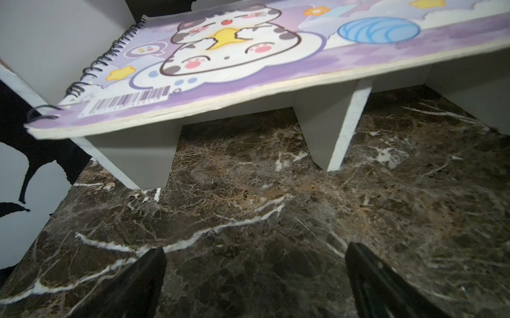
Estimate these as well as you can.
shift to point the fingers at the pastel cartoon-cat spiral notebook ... 3.5 centimeters left and 8.6 centimeters up.
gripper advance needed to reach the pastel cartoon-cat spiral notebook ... 6.7 centimeters.
